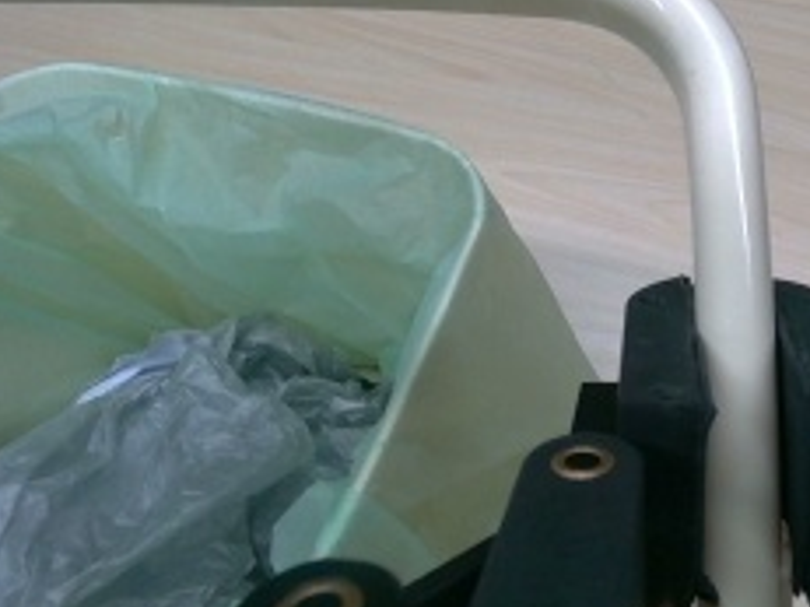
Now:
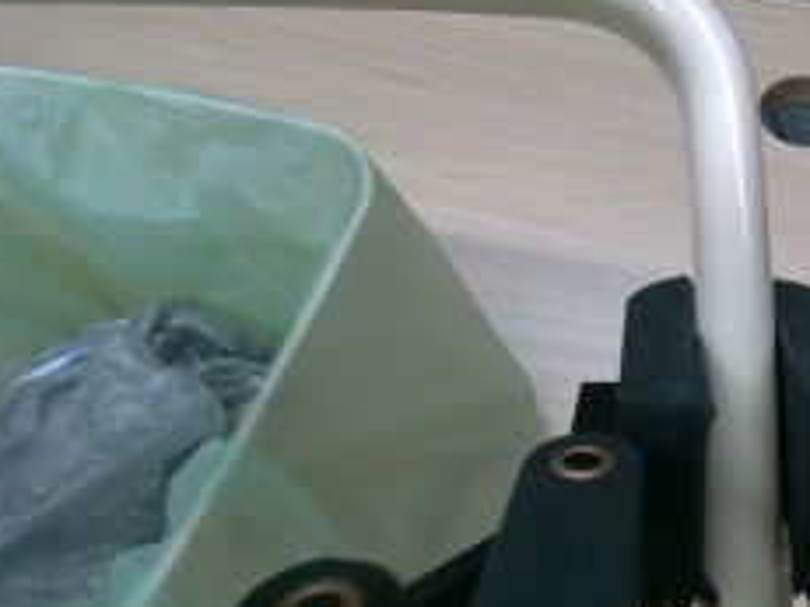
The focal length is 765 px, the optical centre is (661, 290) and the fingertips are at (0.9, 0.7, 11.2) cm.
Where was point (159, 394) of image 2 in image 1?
[247, 422]
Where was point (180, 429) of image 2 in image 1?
[273, 462]
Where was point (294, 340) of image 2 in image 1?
[410, 374]
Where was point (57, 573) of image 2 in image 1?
out of view
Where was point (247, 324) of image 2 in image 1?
[325, 340]
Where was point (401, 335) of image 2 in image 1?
[504, 361]
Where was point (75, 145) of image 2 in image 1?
[155, 150]
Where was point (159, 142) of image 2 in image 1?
[244, 147]
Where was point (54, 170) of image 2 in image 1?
[134, 177]
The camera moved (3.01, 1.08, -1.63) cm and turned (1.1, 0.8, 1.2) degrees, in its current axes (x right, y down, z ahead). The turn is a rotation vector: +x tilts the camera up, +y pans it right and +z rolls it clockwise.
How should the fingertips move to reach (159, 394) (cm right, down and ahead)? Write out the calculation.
Same point in image 1: (247, 422)
Lens distortion: small
With the camera's turn undone = (247, 422) rotated by (-1.1, -0.8, -1.2) degrees = (235, 447)
Disparity in x = 235 - 159 = 76 px
Pixels from centre = 235 - 661 = -426 px
Depth = (focal length * move right - pixels from centre * move ahead) / disparity = (765 * 3.01 - (-426) * (-1.63)) / 76 = (2302.65 - 694.38) / 76 = 1608.27 / 76 = 21.2 cm
Right of the camera ~ -14.1 cm
Down from the camera ~ 2.9 cm
From the fingertips = (right, down, depth) - fingertips = (-14.1, 2.9, 21.2) - (0.9, 0.7, 11.2) = (-15.0, 2.2, 10.0) cm
If I closed now, would that point be between the fingertips? no
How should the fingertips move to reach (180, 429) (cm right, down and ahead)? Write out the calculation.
Same point in image 1: (273, 462)
Lens distortion: small
With the camera's turn undone = (273, 462) rotated by (-1.1, -0.8, -1.2) degrees = (262, 487)
Disparity in x = 262 - 180 = 82 px
Pixels from centre = 262 - 661 = -399 px
Depth = (focal length * move right - pixels from centre * move ahead) / disparity = (765 * 3.01 - (-399) * (-1.63)) / 82 = (2302.65 - 650.37) / 82 = 1652.28 / 82 = 20.1 cm
Right of the camera ~ -12.8 cm
Down from the camera ~ 3.7 cm
From the fingertips = (right, down, depth) - fingertips = (-12.8, 3.7, 20.1) - (0.9, 0.7, 11.2) = (-13.7, 3.0, 8.9) cm
If I closed now, would that point be between the fingertips? no
